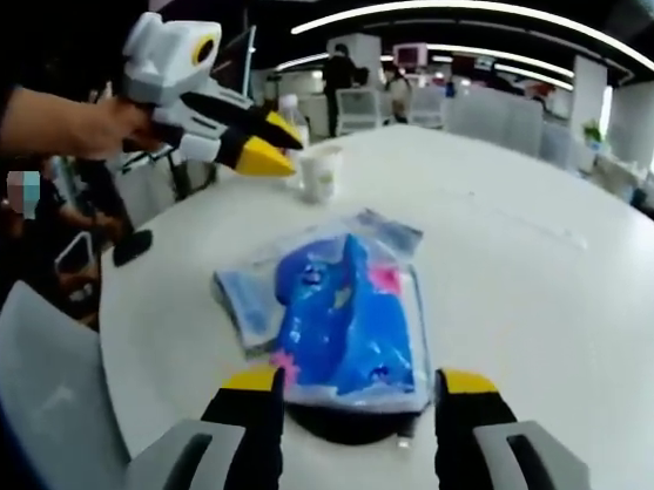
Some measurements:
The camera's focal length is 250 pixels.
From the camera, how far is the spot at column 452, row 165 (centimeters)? 52.0
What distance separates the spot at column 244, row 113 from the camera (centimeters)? 20.2
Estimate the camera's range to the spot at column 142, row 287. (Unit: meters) 0.282
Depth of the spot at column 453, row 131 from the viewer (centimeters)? 101.7
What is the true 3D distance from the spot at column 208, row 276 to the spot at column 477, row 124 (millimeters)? 1231
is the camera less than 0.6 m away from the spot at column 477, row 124 No
